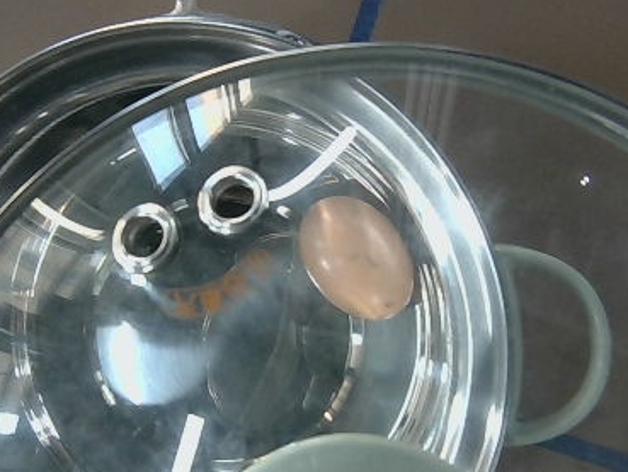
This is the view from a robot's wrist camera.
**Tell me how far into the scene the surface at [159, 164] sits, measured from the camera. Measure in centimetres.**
About 20.6 cm

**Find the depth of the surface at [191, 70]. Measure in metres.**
About 0.300 m

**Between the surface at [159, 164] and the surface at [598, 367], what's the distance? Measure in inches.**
About 7.2 in

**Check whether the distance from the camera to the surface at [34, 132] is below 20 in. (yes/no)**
Yes

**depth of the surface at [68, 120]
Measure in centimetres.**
About 30.7 cm

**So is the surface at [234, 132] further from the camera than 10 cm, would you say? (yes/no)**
Yes

